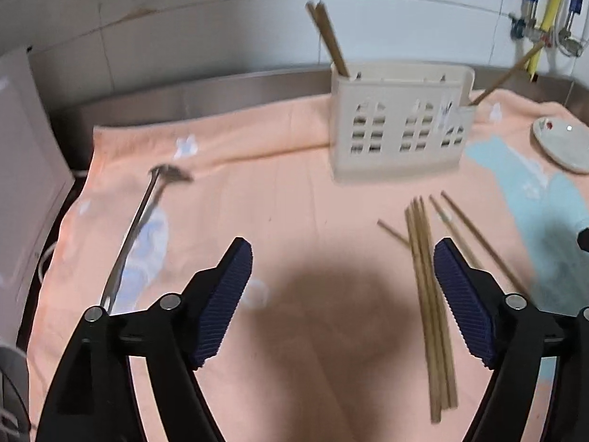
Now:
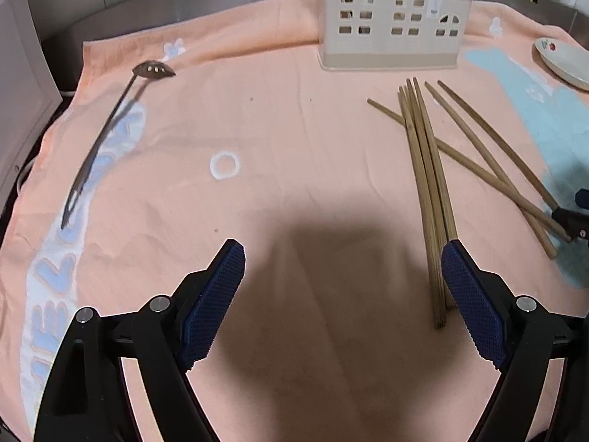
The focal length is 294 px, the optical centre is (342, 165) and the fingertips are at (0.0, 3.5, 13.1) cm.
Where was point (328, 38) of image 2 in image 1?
[340, 154]
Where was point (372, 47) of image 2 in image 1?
[381, 162]
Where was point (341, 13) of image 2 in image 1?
[354, 134]
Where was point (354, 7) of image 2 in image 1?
[366, 128]
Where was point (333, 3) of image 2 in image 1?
[346, 125]
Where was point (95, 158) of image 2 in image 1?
[124, 267]
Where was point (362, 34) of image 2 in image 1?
[373, 152]
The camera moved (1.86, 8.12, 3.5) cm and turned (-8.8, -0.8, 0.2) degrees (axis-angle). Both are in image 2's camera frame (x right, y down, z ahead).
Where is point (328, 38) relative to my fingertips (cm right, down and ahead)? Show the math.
Match in image 1: (340, 154)
Lens distortion: too large to triangulate
Depth ≈ 31.7 cm
Right of the camera ≈ -1.6 cm
Down from the camera ≈ -14.8 cm
From the fingertips = (right, down, depth) - fingertips = (-1.6, -14.8, 31.7) - (0.0, 3.5, 13.1) = (-1.6, -18.3, 18.6) cm
Between the fingers? no
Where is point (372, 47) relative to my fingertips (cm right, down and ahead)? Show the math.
Match in image 1: (381, 162)
Lens distortion: too large to triangulate
Depth ≈ 33.0 cm
Right of the camera ≈ 3.5 cm
Down from the camera ≈ -14.2 cm
From the fingertips = (right, down, depth) - fingertips = (3.5, -14.2, 33.0) - (0.0, 3.5, 13.1) = (3.5, -17.7, 19.9) cm
Between the fingers? no
